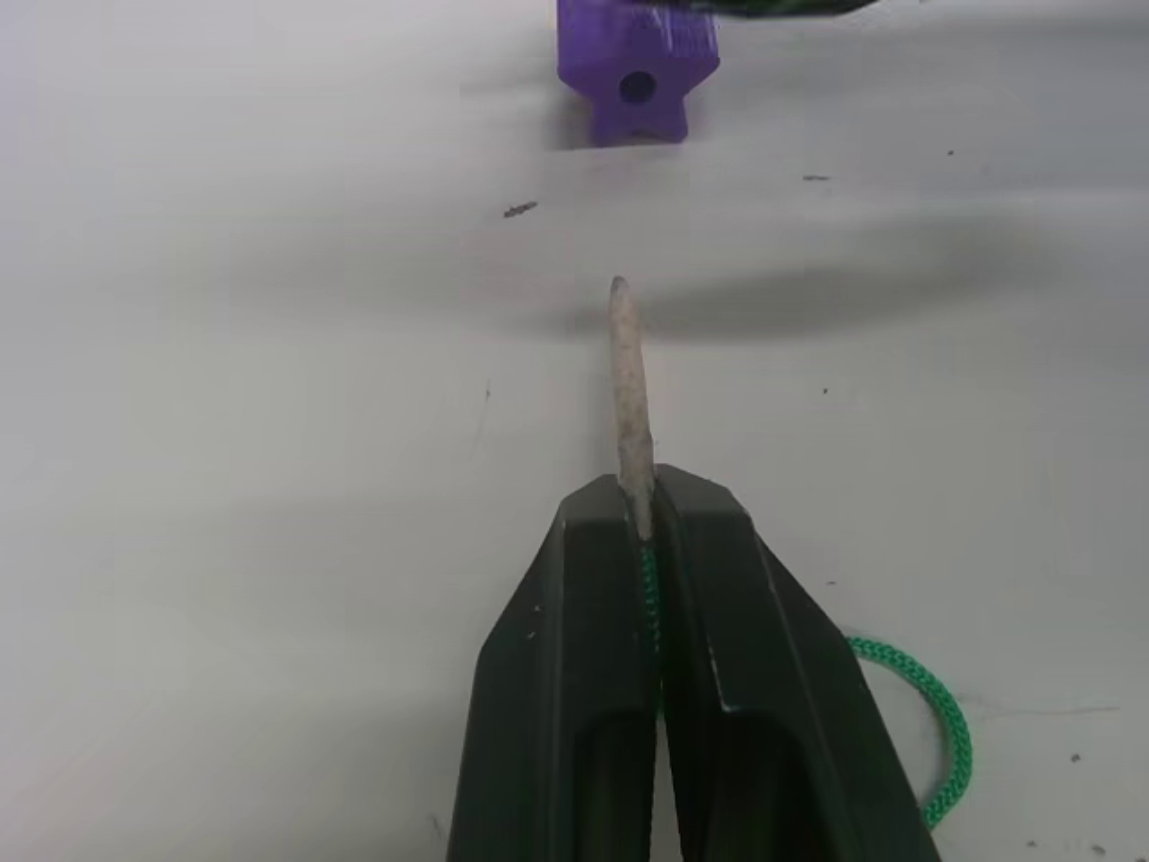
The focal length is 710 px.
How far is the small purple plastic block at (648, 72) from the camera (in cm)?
14.9
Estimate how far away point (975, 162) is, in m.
0.157
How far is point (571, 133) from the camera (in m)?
0.177
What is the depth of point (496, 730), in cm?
6.1
